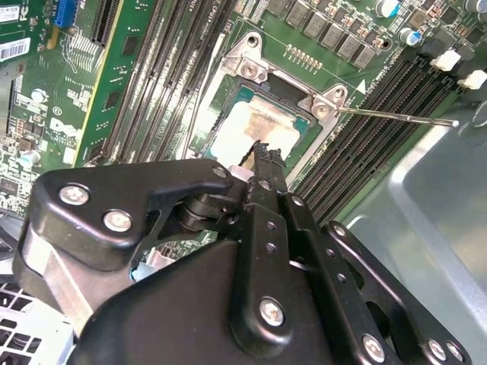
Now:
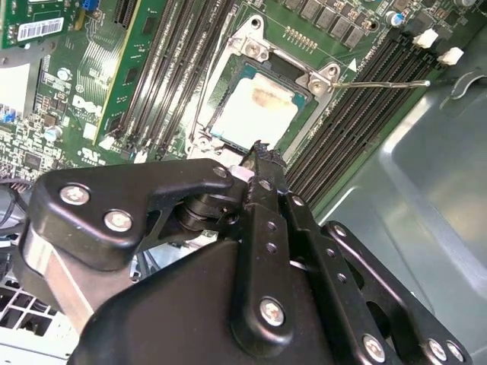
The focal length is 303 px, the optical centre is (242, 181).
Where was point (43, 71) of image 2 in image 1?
[16, 92]
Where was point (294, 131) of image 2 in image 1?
[295, 157]
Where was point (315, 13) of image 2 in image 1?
[320, 30]
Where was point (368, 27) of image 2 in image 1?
[380, 46]
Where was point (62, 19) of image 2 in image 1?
[27, 40]
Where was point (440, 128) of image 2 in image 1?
[460, 159]
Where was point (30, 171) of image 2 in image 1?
[6, 197]
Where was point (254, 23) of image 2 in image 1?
[251, 40]
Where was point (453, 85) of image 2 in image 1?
[474, 110]
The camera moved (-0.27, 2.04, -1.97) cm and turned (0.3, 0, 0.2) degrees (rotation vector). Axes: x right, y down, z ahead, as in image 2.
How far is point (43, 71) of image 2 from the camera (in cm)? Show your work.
Match in image 1: (16, 92)
Lens distortion: small
Without the rotation = (16, 92) rotated by (-0.3, 0, -0.2) degrees = (16, 95)
Parallax in x = 16 - 43 = -27 px
Pixels from centre = 16 - 242 = -226 px
Depth = (focal length * move right - pixels from centre * move ahead) / parallax = (303 * (-0.27) - (-226) * (-1.97)) / (-27) = (-81.81 - 445.22) / (-27) = -527.03 / (-27) = 19.5 cm
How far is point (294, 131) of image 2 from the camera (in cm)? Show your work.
Match in image 1: (295, 157)
Lens distortion: small
Without the rotation = (295, 157) rotated by (-0.3, 0, -0.2) degrees = (295, 158)
Parallax in y = 158 - 131 = 27 px
Pixels from centre = 158 - 181 = -23 px
Depth = (focal length * move down - pixels from centre * move ahead) / parallax = (303 * 2.04 - (-23) * (-1.97)) / 27 = (618.12 - 45.31) / 27 = 572.81 / 27 = 21.2 cm
